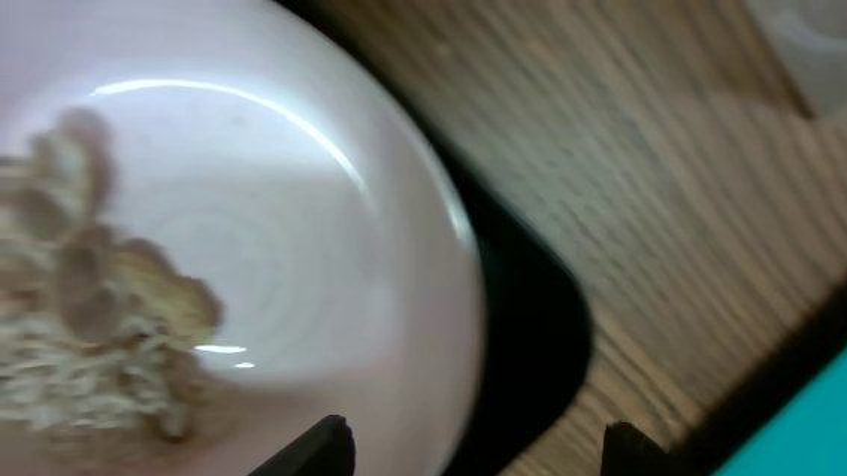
Q: Advance the TCP 2 centimeters along its approach direction: would it remain short of the pale bowl near <286, 254>? Write 1 for yes and 0 for no.
A: 1
Q: In the hand cam, gripper up or down to aim squarely at the pale bowl near <286, 254>?
A: up
Q: Measure the sideways offset of the pale bowl near <286, 254> from the jaws. Give it in centimetres.
A: 4.8 centimeters left
